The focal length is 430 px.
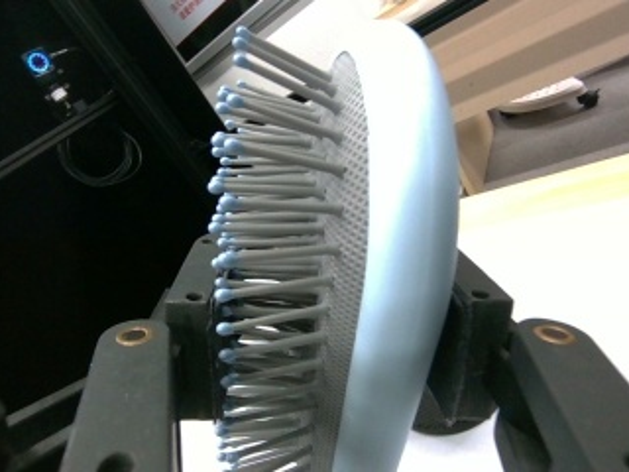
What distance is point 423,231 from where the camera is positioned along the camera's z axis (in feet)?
0.22

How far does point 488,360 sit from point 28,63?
5.194 ft

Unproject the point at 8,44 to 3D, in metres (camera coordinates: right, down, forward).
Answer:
(-0.923, -0.580, 1.212)

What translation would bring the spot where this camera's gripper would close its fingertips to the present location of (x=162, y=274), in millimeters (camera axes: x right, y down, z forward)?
(-557, 134, 1409)

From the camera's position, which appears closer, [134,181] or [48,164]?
[48,164]

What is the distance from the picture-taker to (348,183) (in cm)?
7.7

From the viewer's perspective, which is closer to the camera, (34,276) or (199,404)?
(199,404)

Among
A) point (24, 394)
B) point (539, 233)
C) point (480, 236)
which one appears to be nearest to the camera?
point (539, 233)

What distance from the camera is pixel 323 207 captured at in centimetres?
8.1

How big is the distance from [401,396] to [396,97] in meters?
0.05

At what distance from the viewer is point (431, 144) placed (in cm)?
6.6

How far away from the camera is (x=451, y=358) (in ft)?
0.28

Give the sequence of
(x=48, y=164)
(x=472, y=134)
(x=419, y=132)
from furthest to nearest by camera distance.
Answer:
(x=472, y=134), (x=48, y=164), (x=419, y=132)

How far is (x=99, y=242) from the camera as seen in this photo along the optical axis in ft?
4.52

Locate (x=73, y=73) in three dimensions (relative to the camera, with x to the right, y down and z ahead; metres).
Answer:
(-0.794, -0.536, 1.344)

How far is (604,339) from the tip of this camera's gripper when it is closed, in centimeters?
23.1

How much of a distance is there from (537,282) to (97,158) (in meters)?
1.46

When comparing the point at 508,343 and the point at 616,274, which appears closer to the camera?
the point at 508,343

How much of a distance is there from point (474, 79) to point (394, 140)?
142.5cm

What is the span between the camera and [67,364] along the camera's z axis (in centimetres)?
124.6

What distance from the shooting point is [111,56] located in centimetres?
134.3

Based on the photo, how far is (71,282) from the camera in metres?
1.29

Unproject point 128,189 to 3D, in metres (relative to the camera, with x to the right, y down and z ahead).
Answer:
(-0.661, -0.164, 1.470)

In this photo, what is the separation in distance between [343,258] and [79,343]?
4.777ft

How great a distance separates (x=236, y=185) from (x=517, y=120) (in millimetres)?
2071

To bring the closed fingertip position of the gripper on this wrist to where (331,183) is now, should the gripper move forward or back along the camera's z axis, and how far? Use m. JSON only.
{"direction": "back", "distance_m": 0.030}

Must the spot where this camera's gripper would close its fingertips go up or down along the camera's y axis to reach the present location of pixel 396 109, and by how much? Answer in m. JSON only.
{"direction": "up", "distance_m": 0.027}
